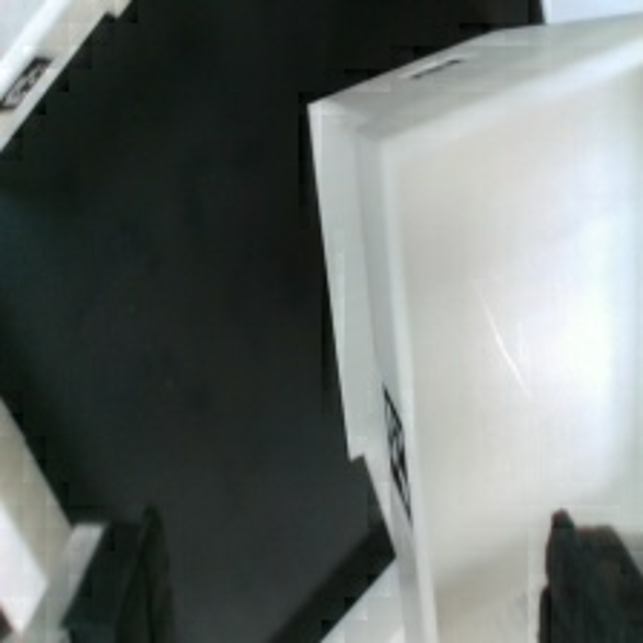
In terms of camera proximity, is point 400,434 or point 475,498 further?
point 475,498

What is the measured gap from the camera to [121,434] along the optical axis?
0.770ft

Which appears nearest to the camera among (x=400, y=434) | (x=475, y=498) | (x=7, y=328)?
(x=400, y=434)

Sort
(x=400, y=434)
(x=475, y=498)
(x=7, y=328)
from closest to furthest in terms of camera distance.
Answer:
(x=400, y=434) < (x=475, y=498) < (x=7, y=328)

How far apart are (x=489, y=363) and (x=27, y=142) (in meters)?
0.204

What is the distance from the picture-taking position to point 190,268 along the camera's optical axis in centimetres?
22.7

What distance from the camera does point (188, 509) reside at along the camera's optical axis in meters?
0.248

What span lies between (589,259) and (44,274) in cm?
23.1

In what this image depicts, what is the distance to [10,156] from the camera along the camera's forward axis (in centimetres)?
20.5

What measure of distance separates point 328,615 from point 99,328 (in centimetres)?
15.8

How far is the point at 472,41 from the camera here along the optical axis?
233mm

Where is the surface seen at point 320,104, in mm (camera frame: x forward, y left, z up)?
(226, 3, 59)

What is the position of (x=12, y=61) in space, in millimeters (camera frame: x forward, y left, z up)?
(163, 113, 52)

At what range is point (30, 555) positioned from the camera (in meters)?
0.206

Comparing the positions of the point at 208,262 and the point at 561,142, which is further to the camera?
the point at 208,262

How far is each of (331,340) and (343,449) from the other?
0.125 ft

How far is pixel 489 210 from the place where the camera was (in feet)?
0.469

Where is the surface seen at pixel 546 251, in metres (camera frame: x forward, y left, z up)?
(0.149, -0.072, 0.012)

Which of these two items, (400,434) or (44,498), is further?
(44,498)

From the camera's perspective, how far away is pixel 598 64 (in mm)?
142

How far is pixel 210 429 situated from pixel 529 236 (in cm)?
16.7

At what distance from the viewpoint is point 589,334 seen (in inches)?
6.22

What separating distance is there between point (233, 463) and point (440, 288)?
0.145 m
